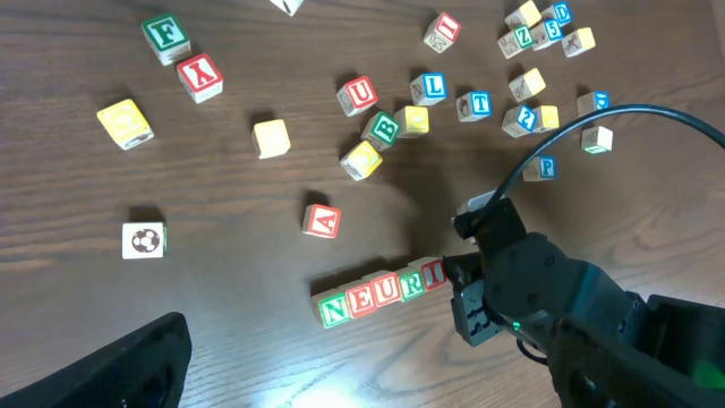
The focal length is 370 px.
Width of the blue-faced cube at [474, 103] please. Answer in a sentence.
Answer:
The estimated width of the blue-faced cube at [474, 103] is 1.8 inches.
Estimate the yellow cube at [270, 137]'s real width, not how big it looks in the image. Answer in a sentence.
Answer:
The yellow cube at [270, 137] is approximately 1.3 inches in width.
